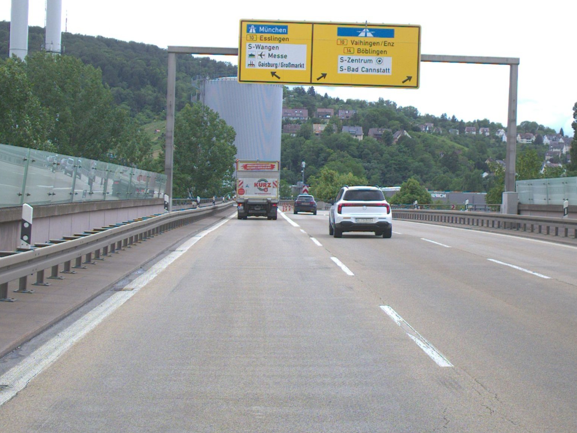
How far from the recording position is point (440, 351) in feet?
41.2

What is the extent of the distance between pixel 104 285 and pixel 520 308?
6233mm

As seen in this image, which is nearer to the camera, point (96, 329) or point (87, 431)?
point (87, 431)

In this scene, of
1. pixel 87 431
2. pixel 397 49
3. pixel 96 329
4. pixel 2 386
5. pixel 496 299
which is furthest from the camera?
pixel 397 49

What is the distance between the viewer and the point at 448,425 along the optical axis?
8.59m

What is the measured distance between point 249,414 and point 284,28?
4821 cm

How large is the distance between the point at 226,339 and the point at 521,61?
45.1m

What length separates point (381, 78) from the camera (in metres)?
56.2

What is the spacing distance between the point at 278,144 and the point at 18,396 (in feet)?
216

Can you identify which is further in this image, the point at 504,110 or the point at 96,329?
the point at 504,110

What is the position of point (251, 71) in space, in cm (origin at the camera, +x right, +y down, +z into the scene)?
(-164, -634, 5618)

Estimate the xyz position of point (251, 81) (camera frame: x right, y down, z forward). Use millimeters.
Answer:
(-1602, -5901, 56209)

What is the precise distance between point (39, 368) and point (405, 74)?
4645 centimetres

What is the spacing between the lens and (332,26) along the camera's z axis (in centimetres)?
5617

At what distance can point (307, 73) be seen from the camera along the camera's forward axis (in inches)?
2214

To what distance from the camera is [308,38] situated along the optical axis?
56.2 m

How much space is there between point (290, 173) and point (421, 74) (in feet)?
66.2

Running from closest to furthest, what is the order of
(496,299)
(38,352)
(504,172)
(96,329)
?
1. (38,352)
2. (96,329)
3. (496,299)
4. (504,172)

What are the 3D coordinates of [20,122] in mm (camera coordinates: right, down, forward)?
(-12295, -4275, 58646)

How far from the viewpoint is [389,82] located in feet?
185

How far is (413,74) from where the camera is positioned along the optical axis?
56286mm

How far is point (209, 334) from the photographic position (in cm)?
1377

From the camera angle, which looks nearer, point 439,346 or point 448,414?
point 448,414
